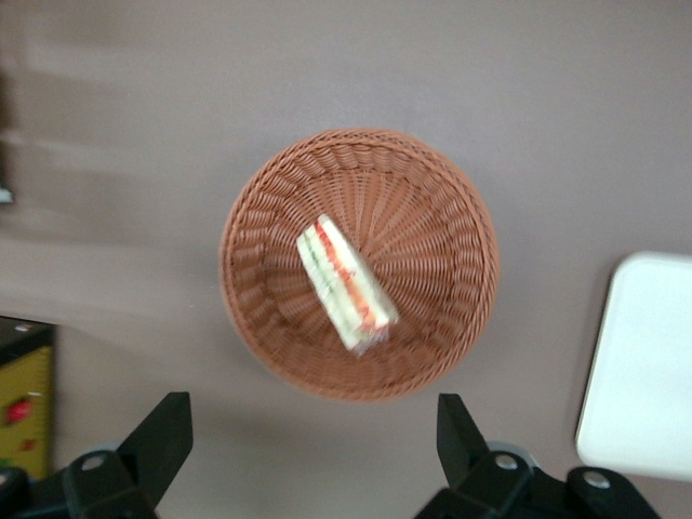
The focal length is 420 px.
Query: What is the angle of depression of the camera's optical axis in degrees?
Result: 81°.
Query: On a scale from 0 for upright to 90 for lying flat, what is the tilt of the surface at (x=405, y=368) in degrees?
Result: 39°.
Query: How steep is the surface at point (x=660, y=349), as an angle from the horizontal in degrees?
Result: 0°.
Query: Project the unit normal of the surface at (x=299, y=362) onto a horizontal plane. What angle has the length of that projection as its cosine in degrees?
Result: 34°.
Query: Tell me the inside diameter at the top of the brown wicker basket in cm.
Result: 27.4 centimeters.
